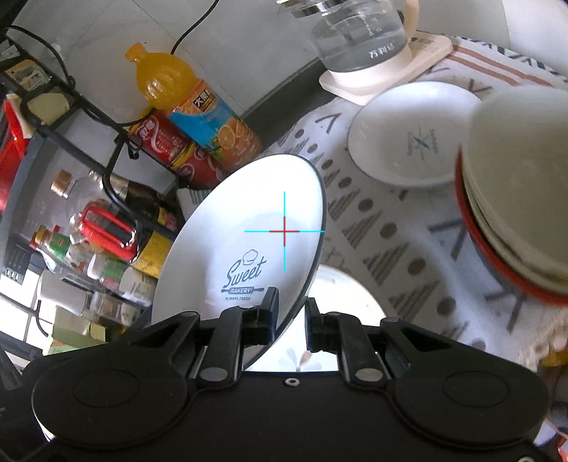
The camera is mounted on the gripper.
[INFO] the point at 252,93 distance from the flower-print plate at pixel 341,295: 15.6 in
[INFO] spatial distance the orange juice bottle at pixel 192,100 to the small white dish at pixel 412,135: 11.7 in
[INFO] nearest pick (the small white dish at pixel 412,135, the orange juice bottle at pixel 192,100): the small white dish
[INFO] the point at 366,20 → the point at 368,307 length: 13.2 in
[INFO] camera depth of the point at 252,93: 17.1 in
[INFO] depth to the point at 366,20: 9.6 in
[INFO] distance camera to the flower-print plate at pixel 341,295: 8.7 in
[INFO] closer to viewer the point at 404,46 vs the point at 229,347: the point at 229,347
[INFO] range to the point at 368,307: 7.8 in
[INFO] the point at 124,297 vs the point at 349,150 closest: the point at 349,150
